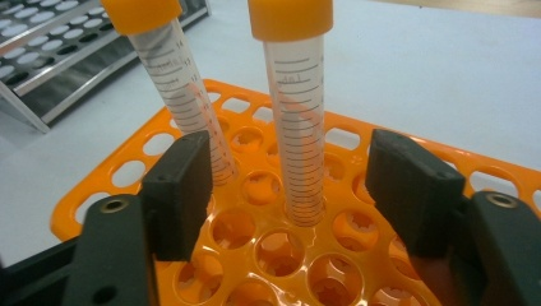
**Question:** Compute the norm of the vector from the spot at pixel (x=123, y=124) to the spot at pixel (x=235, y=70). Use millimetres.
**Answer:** 116 mm

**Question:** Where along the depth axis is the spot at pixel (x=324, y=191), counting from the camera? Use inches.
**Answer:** 4.8 in

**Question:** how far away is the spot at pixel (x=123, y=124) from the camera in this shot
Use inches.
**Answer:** 9.5 in

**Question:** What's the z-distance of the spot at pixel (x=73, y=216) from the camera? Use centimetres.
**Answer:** 12.8 cm

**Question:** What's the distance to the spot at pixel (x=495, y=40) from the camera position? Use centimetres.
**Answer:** 26.6 cm

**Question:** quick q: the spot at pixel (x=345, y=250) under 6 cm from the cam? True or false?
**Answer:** false

